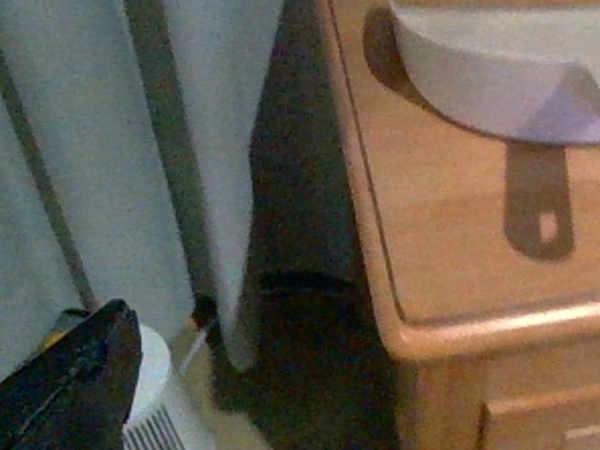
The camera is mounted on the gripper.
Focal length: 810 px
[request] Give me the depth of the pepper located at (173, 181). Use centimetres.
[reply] Not in frame.
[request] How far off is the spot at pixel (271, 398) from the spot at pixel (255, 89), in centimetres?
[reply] 34.6 cm.
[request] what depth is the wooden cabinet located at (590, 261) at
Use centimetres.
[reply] 39.9 cm.
